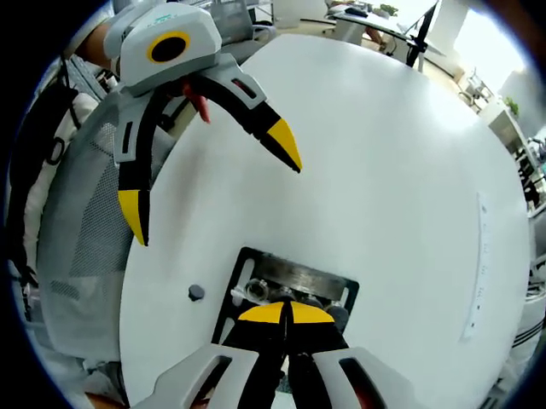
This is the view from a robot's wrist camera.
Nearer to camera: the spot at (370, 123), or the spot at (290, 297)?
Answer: the spot at (290, 297)
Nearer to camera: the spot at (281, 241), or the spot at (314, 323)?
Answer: the spot at (314, 323)
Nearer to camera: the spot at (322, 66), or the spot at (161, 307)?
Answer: the spot at (161, 307)
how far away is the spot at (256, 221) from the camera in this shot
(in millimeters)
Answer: 208 mm
